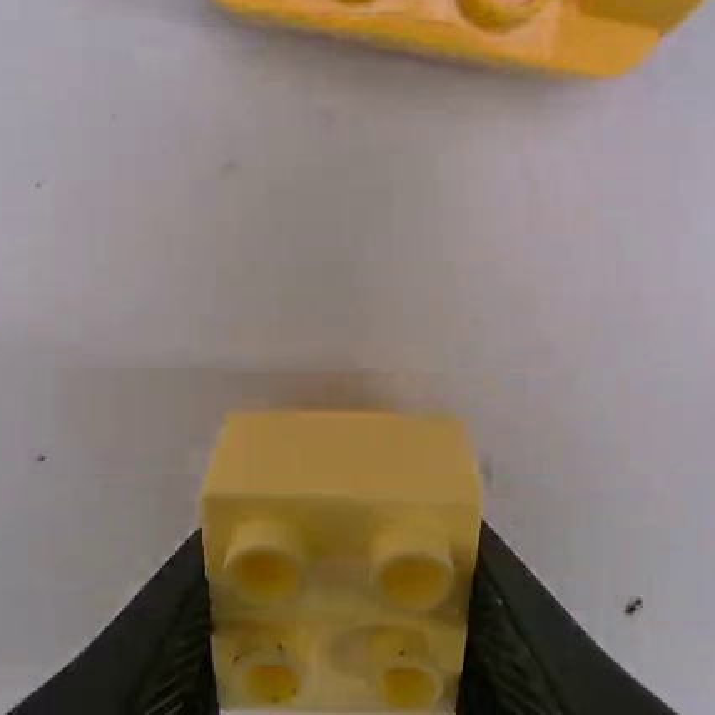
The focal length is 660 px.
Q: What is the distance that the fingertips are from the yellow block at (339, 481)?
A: 2.3 centimeters
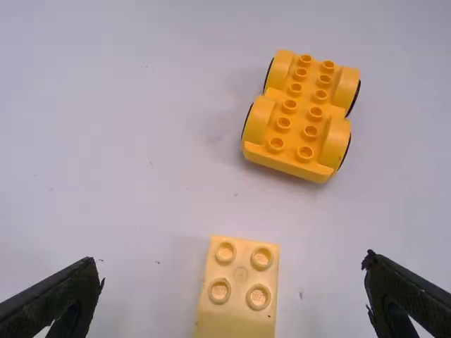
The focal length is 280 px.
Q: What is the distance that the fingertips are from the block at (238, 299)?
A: 2.3 centimeters
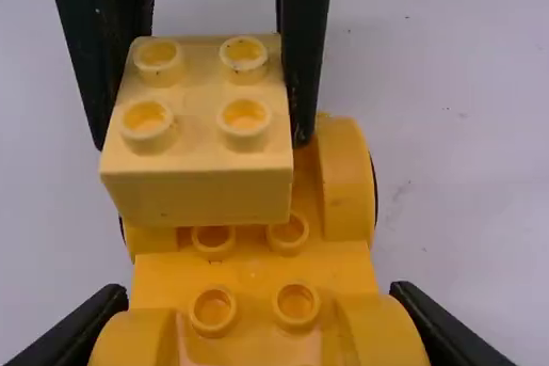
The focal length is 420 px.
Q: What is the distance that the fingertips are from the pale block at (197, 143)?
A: 4.4 centimeters
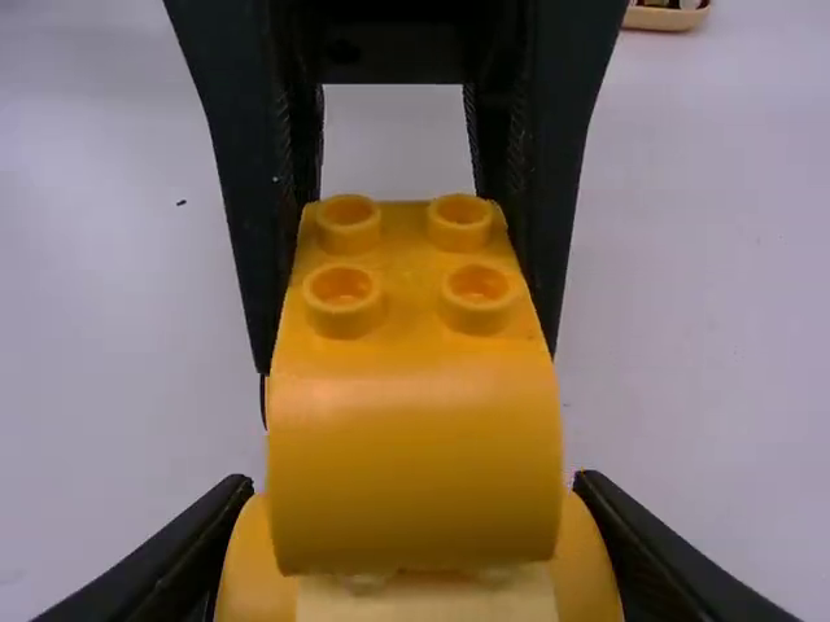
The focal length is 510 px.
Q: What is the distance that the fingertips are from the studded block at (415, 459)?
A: 3.8 centimeters
